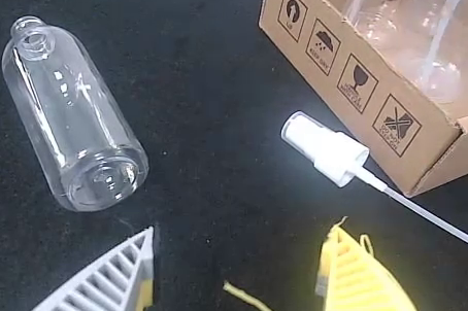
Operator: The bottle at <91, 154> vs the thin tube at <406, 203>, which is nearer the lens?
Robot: The bottle.
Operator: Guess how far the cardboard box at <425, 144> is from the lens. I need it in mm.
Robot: Approx. 214mm.
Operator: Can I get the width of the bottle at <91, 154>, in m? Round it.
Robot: Approx. 0.04m.
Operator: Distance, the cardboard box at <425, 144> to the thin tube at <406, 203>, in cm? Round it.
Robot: Approx. 3cm.
